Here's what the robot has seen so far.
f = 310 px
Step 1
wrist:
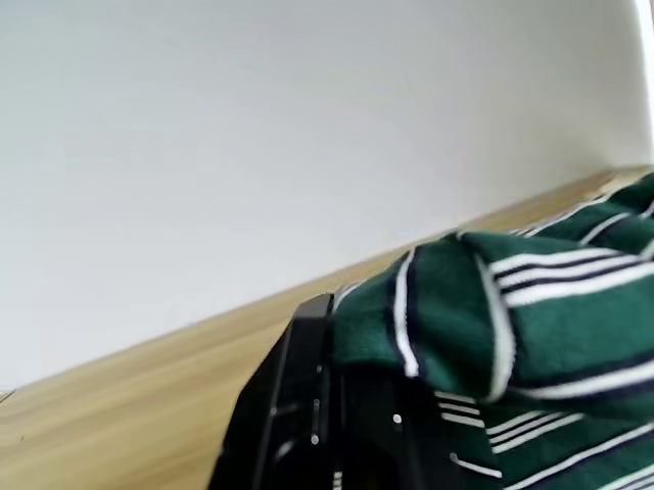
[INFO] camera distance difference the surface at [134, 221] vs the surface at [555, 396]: 38 centimeters
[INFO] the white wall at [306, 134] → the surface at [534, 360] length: 47 centimeters
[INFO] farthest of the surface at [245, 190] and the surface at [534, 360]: The surface at [245, 190]
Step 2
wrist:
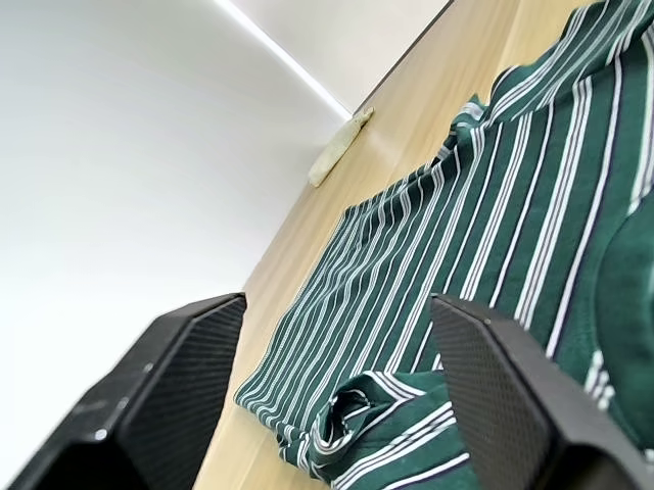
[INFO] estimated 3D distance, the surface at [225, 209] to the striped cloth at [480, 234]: 67 centimeters
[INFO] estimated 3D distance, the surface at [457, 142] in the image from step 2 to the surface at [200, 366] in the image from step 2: 29 centimeters
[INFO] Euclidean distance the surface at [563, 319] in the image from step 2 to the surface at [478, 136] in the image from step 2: 19 centimeters
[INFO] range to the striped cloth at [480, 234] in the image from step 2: 21 centimeters
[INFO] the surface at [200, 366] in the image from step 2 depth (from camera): 7 centimeters
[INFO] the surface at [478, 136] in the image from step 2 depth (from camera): 27 centimeters
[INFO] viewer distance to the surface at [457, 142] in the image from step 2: 28 centimeters
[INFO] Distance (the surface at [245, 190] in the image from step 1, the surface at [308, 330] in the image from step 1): 44 centimeters
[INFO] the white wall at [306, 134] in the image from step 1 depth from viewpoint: 47 centimeters
